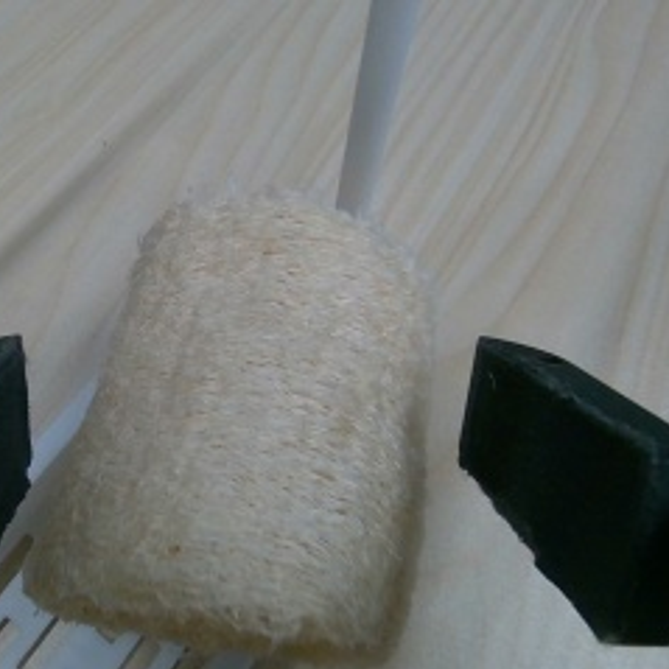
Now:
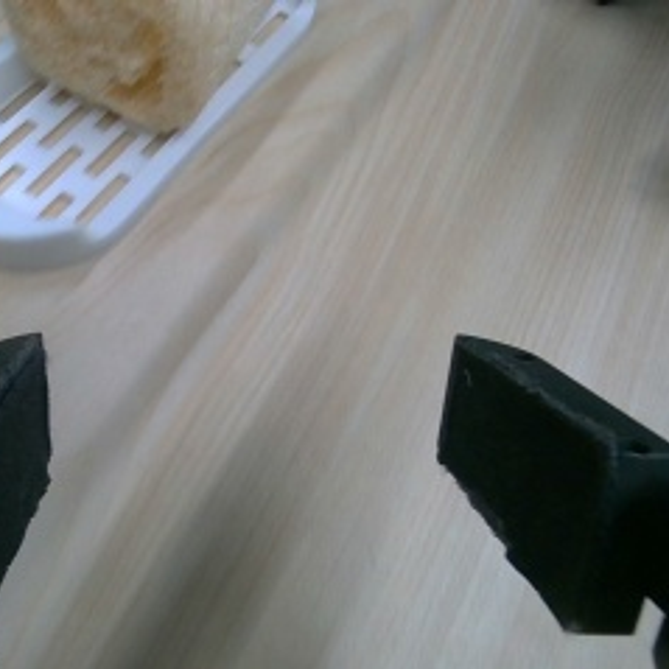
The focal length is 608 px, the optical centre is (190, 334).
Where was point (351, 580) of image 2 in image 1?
out of view
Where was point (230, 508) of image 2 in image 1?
out of view
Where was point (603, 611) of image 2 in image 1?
on the gripper
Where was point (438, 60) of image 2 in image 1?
hidden
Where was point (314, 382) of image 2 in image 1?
out of view
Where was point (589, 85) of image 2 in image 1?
out of view
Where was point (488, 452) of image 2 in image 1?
on the gripper
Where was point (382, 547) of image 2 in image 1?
out of view
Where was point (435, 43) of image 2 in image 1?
hidden
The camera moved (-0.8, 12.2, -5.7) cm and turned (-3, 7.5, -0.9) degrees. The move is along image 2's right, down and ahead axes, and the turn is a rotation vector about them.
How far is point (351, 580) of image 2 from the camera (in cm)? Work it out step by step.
In image 1: out of view, so can't triangulate
Depth ~ 13.4 cm
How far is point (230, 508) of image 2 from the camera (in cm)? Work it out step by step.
In image 1: out of view, so can't triangulate
Depth ~ 14.0 cm
